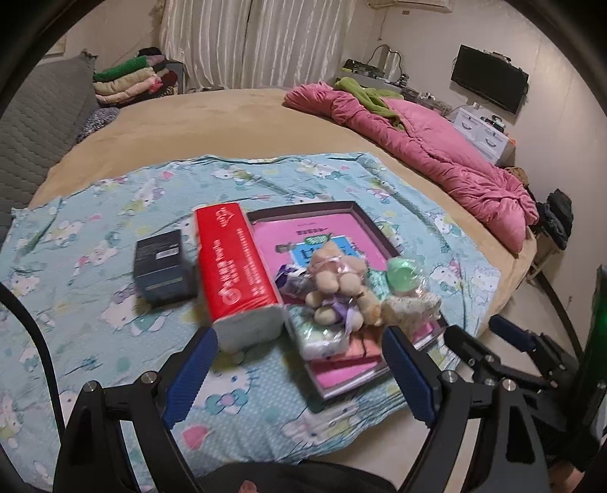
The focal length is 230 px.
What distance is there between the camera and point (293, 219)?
420 mm

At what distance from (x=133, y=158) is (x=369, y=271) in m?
0.72

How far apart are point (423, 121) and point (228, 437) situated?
1271 millimetres

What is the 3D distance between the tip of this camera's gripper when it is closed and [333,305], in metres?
0.12

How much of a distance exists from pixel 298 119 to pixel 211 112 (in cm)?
40.8

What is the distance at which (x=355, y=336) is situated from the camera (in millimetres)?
280

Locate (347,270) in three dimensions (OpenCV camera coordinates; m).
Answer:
(0.051, 0.006, 0.252)

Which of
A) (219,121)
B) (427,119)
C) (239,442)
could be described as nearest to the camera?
(239,442)

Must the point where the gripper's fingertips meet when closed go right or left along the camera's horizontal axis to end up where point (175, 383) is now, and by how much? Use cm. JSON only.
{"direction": "left", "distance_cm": 4.8}

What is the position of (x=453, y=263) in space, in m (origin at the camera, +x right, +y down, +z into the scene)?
(0.334, -0.003, 0.434)

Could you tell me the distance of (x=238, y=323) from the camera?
21.8 centimetres

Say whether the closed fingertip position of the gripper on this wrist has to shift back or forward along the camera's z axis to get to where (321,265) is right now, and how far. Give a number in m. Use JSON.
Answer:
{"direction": "forward", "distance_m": 0.121}

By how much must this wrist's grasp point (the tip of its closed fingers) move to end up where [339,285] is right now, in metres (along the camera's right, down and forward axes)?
(0.040, -0.013, 0.114)

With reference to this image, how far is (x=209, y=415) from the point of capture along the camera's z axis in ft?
0.68

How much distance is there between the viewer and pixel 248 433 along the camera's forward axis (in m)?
0.20

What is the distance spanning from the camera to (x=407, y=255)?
0.42 m

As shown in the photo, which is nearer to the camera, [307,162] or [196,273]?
[196,273]

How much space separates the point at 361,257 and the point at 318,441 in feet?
0.97

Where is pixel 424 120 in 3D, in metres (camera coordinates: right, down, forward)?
(0.596, -0.705, 0.852)

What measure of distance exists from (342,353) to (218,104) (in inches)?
50.76

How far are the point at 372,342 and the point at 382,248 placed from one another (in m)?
0.19

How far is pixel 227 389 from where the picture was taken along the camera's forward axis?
0.761 ft

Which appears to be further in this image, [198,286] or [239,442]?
[198,286]

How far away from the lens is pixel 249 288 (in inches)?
8.98

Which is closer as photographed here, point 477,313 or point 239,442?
point 239,442

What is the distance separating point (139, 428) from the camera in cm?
4.7

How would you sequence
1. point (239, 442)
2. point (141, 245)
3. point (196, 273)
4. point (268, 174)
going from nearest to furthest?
1. point (239, 442)
2. point (141, 245)
3. point (196, 273)
4. point (268, 174)
